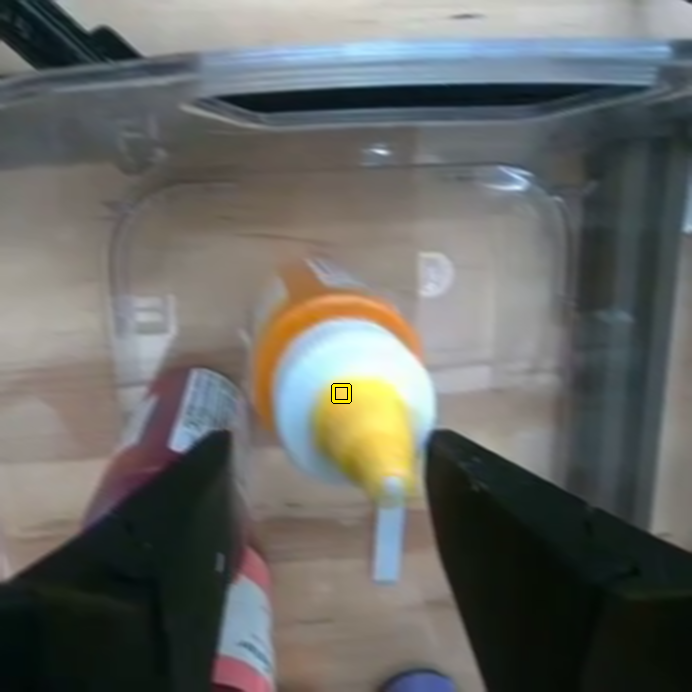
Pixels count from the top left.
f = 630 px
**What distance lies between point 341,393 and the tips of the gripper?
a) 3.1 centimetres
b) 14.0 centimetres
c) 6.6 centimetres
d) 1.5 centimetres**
d

